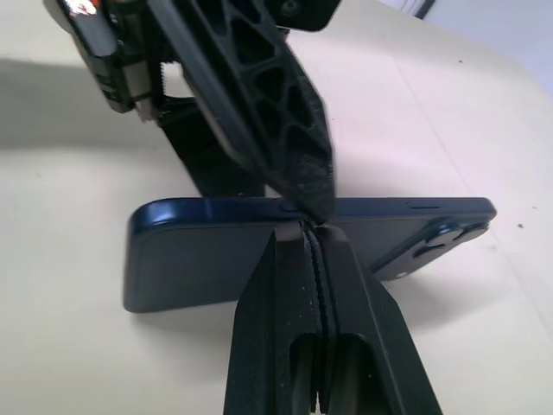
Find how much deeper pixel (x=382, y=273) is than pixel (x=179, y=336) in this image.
31 millimeters.
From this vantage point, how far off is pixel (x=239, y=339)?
Looks like 60 millimeters.
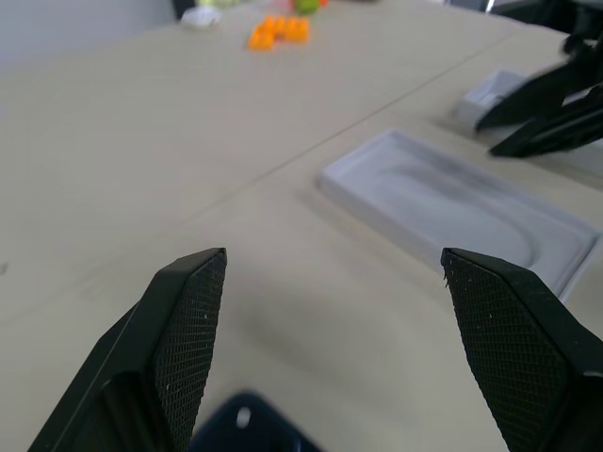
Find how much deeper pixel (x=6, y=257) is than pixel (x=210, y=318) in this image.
145 millimeters.
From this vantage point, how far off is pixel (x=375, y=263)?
Looks like 233 millimeters.
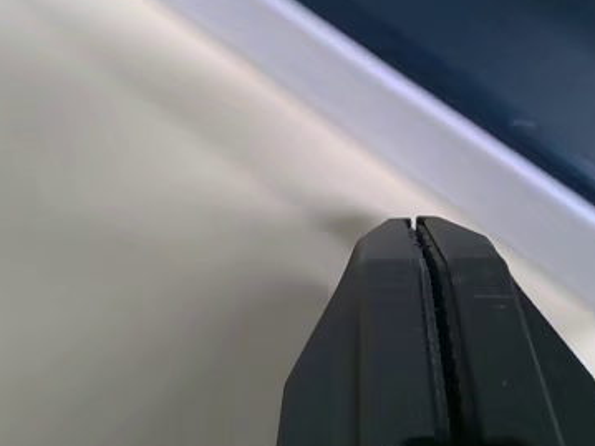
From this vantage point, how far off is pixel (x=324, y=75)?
Looks like 110 millimeters.
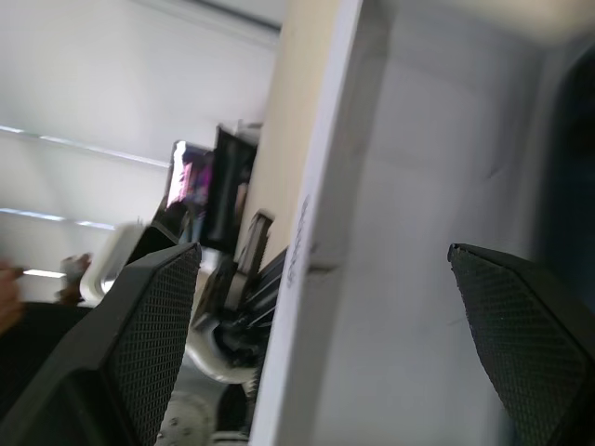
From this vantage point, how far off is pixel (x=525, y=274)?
Looks like 74 millimeters.
